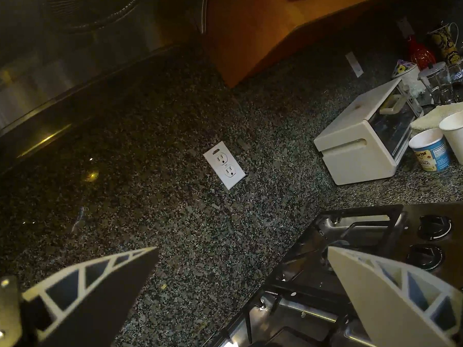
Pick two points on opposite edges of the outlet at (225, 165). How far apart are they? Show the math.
Physical size ≈ 11.2 cm
Endpoints: (212, 147), (237, 182)
Apparent size = √((237 - 212)² + (182 - 147)²) = 43 px
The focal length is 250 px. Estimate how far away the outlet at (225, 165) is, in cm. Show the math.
Depth = focal length · physical size / apparent size = 250 · 11.2 / 43 = 65.1 cm
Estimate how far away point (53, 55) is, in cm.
37.9
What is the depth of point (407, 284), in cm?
7.3
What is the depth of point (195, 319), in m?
0.557
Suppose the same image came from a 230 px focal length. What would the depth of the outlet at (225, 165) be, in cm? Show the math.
Depth = focal length · physical size / apparent size = 230 · 11.2 / 43 = 59.9 cm
